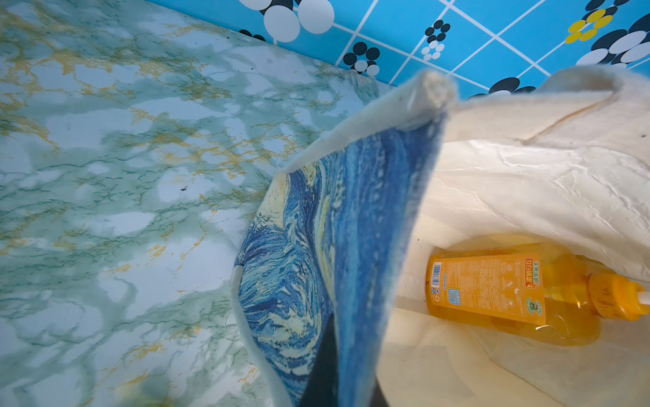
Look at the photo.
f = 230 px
I want the one farther from the camera, the surface at (x=244, y=40) or the surface at (x=79, y=363). Answer: the surface at (x=244, y=40)
Looking at this photo, is the surface at (x=211, y=71) or the surface at (x=80, y=112) farther from where the picture was taken? Answer: the surface at (x=211, y=71)
How far does the camera sit from the surface at (x=600, y=340)? Answer: approx. 223 millimeters
Can you tell how far the surface at (x=547, y=292) is from the camera? Answer: approx. 231 millimeters
Tell me the distance from the camera to the surface at (x=220, y=133). Answer: approx. 321 millimeters
What distance separates the surface at (x=547, y=292) from the surface at (x=211, y=71)? Answer: approx. 479 millimeters
